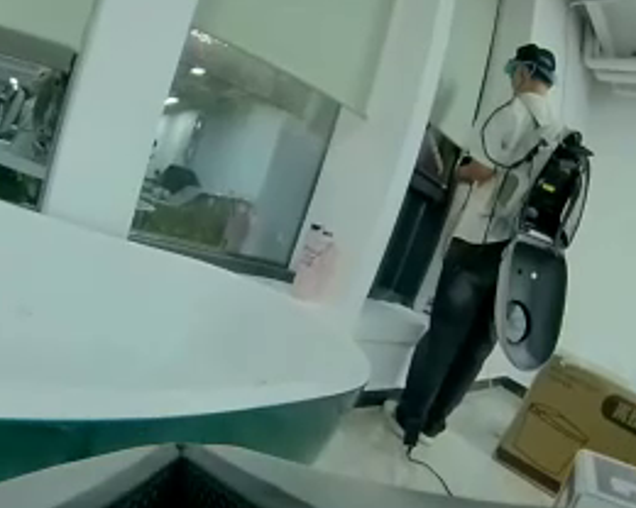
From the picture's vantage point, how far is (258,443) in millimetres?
346

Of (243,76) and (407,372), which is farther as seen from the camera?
(407,372)

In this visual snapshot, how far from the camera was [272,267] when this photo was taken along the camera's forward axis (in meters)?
1.485

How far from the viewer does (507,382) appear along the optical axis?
2.911m

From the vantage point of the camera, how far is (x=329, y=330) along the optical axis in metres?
0.762

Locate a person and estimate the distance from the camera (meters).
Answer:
(483, 274), 1.409 meters

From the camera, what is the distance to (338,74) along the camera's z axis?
1243mm

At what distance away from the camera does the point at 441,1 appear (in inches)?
49.29

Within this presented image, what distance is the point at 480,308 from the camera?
1442mm

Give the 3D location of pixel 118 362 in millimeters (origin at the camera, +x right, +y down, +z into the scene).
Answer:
(-431, 250, 718)

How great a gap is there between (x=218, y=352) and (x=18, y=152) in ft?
3.133

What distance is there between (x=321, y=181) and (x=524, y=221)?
0.751m

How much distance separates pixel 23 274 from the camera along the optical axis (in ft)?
1.878

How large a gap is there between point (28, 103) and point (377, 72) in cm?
125.0

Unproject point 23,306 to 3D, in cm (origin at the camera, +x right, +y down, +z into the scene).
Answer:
(-58.0, 10.9, 57.7)

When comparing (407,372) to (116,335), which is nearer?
(116,335)

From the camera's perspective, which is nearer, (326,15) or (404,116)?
(326,15)

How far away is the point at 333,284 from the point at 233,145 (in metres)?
0.628
